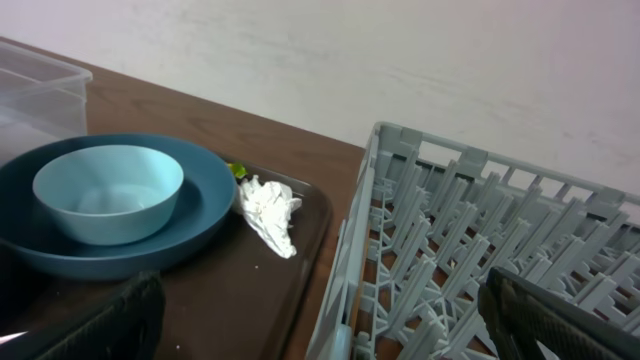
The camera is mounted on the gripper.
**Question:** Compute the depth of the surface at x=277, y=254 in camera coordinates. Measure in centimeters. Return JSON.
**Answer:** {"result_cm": 33.2}

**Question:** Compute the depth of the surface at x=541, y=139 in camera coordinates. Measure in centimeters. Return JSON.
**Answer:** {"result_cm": 54.1}

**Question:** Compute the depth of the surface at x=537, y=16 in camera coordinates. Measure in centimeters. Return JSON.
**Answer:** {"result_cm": 46.8}

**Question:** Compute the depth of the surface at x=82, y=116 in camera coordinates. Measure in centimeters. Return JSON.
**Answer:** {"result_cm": 37.1}

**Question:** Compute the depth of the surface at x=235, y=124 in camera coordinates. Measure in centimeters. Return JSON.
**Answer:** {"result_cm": 58.4}

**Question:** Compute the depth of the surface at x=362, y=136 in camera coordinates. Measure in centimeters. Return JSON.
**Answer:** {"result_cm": 61.4}

